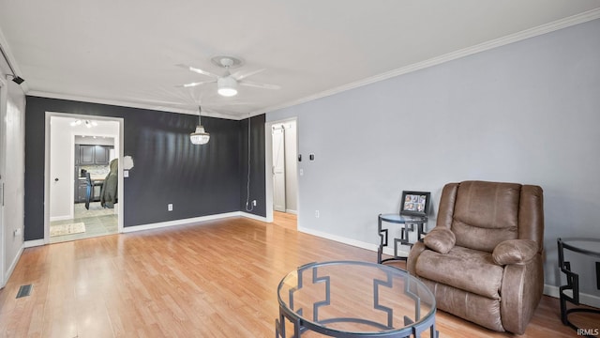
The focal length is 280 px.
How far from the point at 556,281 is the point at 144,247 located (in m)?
4.93

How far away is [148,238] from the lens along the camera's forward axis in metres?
4.79

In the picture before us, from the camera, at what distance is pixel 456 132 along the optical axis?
314 centimetres

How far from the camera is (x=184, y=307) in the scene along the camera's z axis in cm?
242

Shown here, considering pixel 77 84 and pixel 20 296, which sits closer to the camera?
pixel 20 296

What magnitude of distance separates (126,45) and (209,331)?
108 inches

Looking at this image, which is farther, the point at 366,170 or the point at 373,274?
the point at 366,170

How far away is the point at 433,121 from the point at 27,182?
5.84 m

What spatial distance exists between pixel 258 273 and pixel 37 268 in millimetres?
2674

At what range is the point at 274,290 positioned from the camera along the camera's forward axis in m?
2.75

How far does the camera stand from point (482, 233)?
256 centimetres

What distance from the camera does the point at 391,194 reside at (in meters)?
3.75

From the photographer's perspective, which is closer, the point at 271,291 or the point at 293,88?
the point at 271,291

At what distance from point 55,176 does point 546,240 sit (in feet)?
29.2

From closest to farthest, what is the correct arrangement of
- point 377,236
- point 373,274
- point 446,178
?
point 373,274 < point 446,178 < point 377,236

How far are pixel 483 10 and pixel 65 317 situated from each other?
4.17 metres

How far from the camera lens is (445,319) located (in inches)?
86.8

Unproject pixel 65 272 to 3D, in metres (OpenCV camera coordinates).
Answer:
(-2.71, 1.19, 3.24)

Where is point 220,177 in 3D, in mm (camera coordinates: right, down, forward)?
(-1825, 205, 6480)

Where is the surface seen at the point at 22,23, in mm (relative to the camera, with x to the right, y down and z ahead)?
(-2309, -1215, 2346)

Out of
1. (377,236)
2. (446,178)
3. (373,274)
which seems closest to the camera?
(373,274)

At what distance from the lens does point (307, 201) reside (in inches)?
198

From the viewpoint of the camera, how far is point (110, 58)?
3.11m
